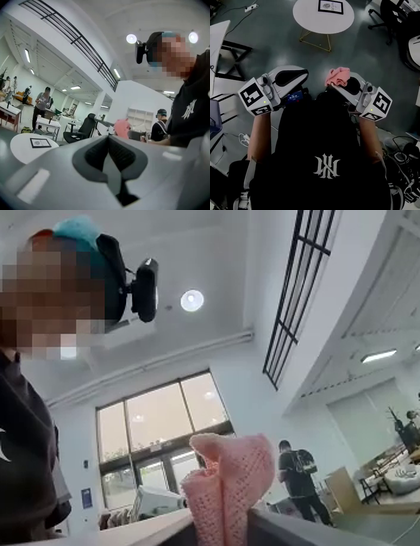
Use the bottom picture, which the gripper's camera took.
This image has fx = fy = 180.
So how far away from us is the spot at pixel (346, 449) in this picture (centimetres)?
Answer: Roughly 338.8 cm.
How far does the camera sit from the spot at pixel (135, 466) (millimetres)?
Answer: 3790 mm, roughly.
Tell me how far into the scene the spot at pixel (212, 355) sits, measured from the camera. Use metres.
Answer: 5.226 m.
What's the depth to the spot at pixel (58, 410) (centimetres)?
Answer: 437.5 cm.
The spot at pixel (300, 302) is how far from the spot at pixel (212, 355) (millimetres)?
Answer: roughly 2928 mm
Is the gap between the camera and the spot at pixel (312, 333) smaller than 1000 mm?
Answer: Nope.
